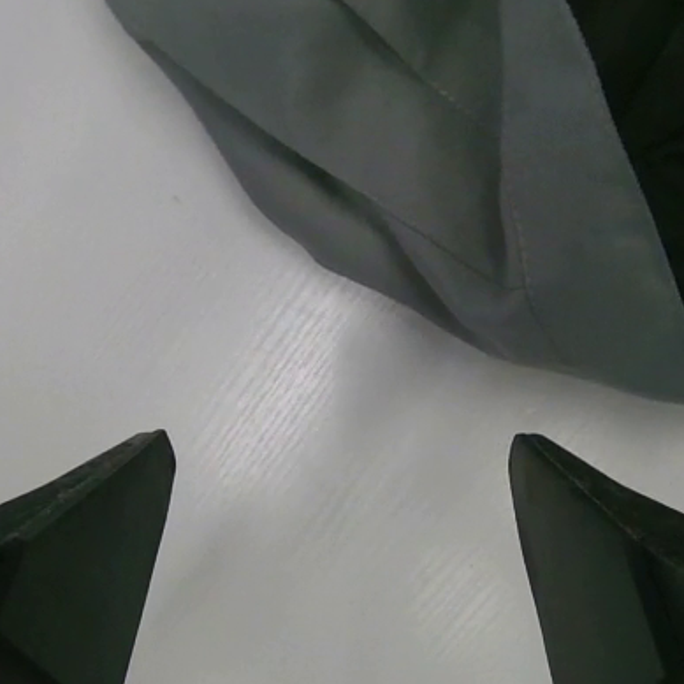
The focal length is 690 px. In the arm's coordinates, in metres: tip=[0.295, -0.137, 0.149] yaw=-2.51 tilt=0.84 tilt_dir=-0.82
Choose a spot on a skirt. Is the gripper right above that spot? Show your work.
Skirt: pixel (378, 115)
Where the gripper would land: (393, 391)
Error right in the picture ≈ -0.001 m
Error up in the picture ≈ 0.099 m
Picture right, in the arm's axes = (cos(yaw), sin(yaw)) = (cos(-2.51), sin(-2.51)) = (-0.807, -0.590)
Picture up, in the arm's axes = (-sin(yaw), cos(yaw)) = (0.590, -0.807)
Move = error right × picture right + error up × picture up = -0.001 × (-0.807, -0.590) + 0.099 × (0.590, -0.807) = (0.059, -0.079) m
Goal = tip + move = (0.295, -0.137) + (0.059, -0.079) = (0.354, -0.216) m
Distance to move = √(0.059² + (-0.079)²) = 0.099 m
Lined up (within 0.02 m)? 0.099 ≥ 0.02, so no
